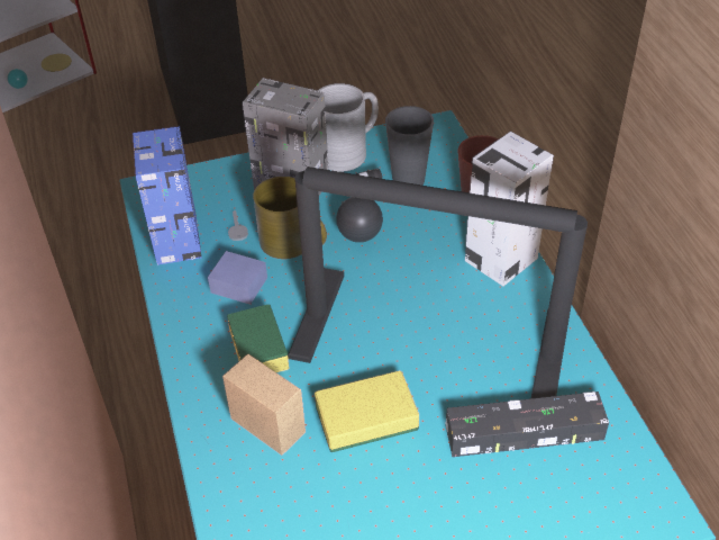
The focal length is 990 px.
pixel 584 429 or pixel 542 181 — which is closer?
pixel 584 429

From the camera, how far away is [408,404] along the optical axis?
46.59 inches

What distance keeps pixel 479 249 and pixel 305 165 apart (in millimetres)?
280

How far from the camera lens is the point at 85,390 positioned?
1.623 m

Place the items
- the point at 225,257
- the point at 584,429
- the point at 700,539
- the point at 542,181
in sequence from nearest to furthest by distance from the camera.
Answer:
the point at 700,539 < the point at 584,429 < the point at 542,181 < the point at 225,257

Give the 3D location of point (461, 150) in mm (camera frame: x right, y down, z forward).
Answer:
(146, -172, 1421)

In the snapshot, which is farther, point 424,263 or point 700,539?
point 424,263

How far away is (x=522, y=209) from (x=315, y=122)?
418 mm

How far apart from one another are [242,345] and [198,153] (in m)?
1.535

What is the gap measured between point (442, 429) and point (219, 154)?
65.07 inches

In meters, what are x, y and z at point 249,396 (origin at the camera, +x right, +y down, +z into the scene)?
(-0.125, 0.145, 1.133)

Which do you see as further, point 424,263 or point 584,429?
point 424,263

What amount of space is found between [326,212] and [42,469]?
600 mm

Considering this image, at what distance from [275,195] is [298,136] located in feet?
0.294

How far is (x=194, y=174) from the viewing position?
1.533m

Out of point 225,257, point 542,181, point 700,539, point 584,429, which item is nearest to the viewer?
point 700,539

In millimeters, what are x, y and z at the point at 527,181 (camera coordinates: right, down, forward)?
(211, -111, 1241)

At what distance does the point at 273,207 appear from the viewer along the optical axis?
1423 millimetres

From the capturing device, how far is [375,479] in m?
1.148

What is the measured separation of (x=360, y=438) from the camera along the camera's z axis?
46.04 inches

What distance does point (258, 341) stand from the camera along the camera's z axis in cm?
125.3

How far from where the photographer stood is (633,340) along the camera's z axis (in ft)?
6.398

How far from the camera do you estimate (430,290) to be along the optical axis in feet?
4.438
